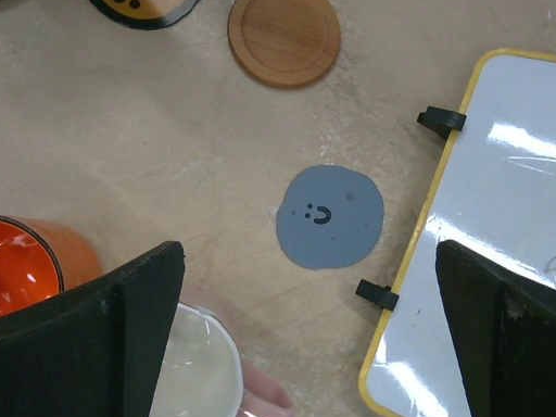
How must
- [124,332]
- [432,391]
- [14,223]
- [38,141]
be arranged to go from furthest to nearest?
[38,141]
[432,391]
[14,223]
[124,332]

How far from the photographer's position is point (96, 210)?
320 millimetres

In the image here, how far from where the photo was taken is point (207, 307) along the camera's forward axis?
0.326m

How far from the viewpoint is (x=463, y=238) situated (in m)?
0.306

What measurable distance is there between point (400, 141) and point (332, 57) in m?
0.089

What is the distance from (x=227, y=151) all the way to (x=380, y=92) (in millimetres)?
136

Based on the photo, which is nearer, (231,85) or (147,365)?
(147,365)

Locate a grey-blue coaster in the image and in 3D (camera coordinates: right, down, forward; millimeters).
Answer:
(329, 218), at (41, 8, 338)

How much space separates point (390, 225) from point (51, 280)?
254mm

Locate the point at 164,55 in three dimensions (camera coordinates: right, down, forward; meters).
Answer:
(-0.086, -0.117, 0.331)

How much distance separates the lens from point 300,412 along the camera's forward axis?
13.00 inches

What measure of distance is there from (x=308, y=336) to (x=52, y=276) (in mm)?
189

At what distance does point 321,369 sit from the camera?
0.334 meters

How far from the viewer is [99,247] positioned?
31.9cm

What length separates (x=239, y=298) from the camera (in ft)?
1.080

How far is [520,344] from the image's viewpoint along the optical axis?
8.7 cm

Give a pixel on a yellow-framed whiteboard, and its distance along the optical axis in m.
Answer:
(544,209), 0.287 m

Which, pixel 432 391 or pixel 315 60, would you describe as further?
pixel 315 60

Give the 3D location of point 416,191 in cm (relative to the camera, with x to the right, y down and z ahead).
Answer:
(11.6, -1.4, 35.0)
